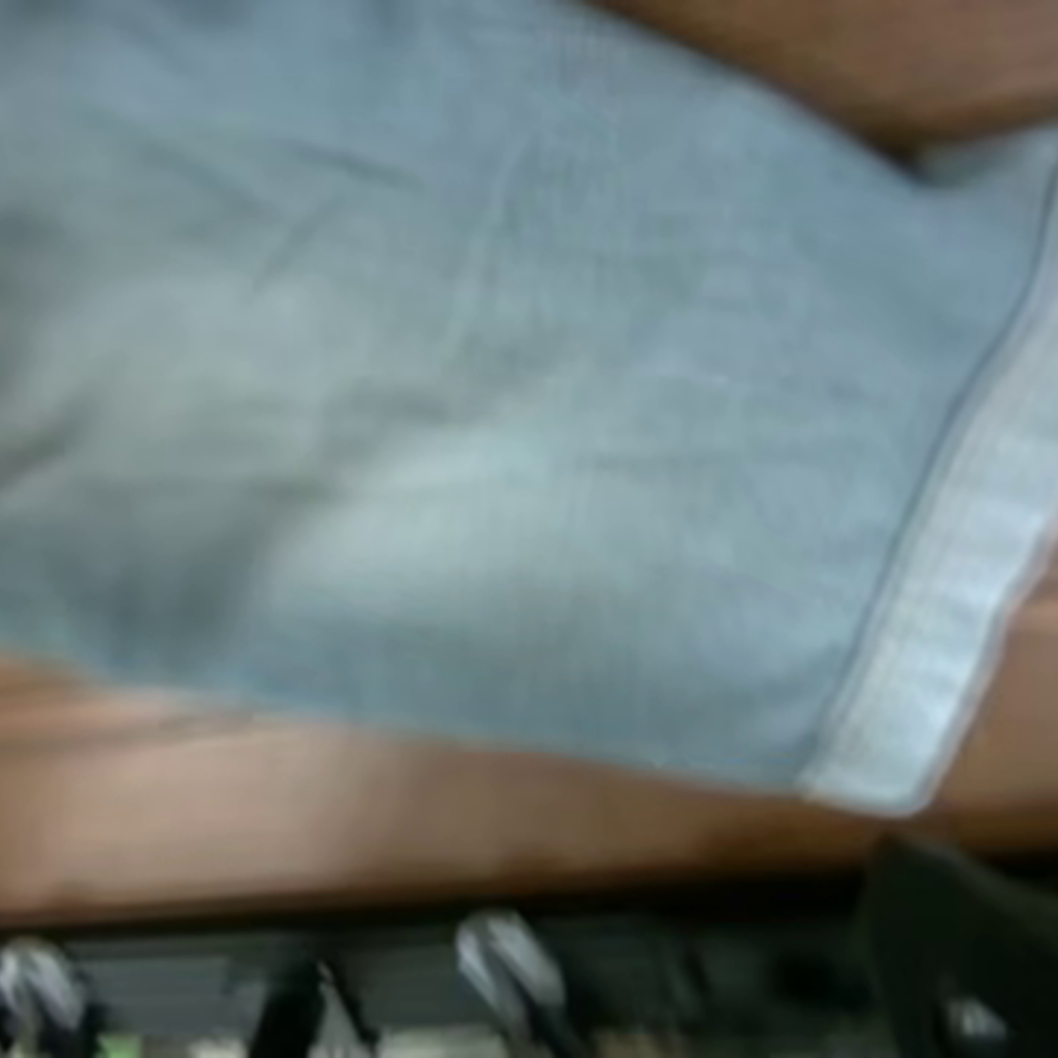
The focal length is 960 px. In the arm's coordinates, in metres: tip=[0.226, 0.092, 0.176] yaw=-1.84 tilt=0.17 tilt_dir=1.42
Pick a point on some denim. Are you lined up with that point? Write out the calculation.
Denim: at (360, 362)
Spot straight below the gripper: (552, 359)
Error right in the picture ~ -0.055 m
Error up in the picture ~ -0.004 m
Picture right, in the arm's axes = (cos(yaw), sin(yaw)) = (cos(-1.84), sin(-1.84)) = (-0.266, -0.964)
Picture up, in the arm's axes = (-sin(yaw), cos(yaw)) = (0.964, -0.266)
Move = error right * picture right + error up * picture up = -0.055 * (-0.266, -0.964) + (-0.004) * (0.964, -0.266) = (0.011, 0.054) m
Target = tip + move = (0.226, 0.092) + (0.011, 0.054) = (0.237, 0.146) m
Length of the move = sqrt(0.011**2 + 0.054**2) = 0.055 m
Lined up (within 0.02 m)? 0.055 >= 0.02, so no
